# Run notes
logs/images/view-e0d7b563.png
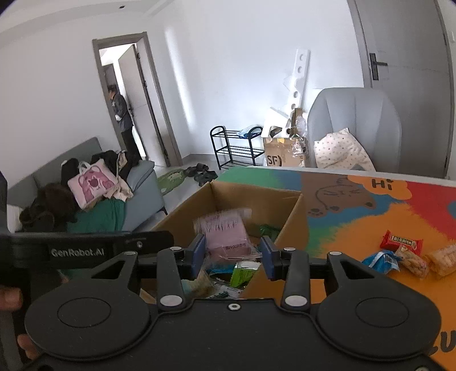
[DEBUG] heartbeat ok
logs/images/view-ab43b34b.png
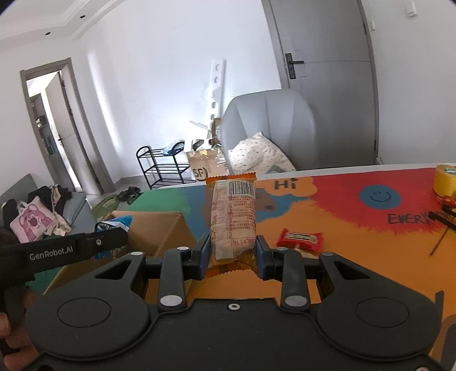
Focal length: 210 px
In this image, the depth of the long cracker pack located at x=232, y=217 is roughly 0.14 m.
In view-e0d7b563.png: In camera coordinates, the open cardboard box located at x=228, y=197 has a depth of 0.34 m.
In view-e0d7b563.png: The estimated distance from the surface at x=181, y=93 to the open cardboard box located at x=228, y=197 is 2.74 m.
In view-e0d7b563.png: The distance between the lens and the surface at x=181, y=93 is 2.64 m.
